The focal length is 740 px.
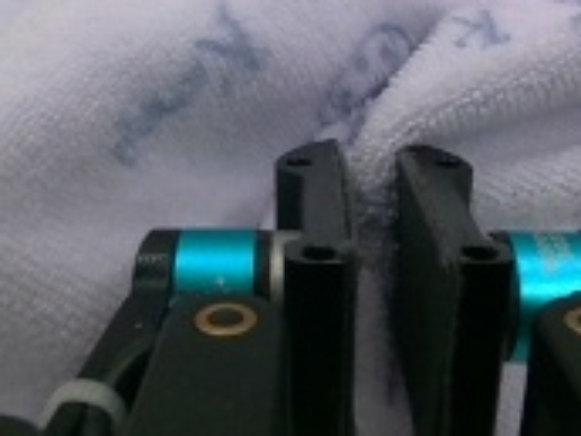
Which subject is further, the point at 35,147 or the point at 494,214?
the point at 494,214

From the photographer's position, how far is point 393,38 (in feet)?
0.41

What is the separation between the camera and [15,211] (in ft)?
0.31

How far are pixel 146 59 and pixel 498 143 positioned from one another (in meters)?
0.06

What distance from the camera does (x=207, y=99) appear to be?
0.11m

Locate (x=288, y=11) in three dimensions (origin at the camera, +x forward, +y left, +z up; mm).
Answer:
(115, 0, 33)

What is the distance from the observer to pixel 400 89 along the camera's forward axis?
11.9 cm

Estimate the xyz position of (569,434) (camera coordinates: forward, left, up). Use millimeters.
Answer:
(64, -24, -19)

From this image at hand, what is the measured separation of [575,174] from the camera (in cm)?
12.0

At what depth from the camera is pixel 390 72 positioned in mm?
127

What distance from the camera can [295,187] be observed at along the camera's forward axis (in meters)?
0.10

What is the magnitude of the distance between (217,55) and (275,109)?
0.047 feet

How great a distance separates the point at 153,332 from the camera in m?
0.08

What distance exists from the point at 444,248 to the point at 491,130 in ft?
0.15

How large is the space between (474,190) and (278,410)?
0.225 feet

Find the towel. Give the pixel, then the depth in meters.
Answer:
(525, 18), 0.130 meters

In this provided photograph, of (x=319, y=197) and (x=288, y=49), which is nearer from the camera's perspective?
(x=319, y=197)
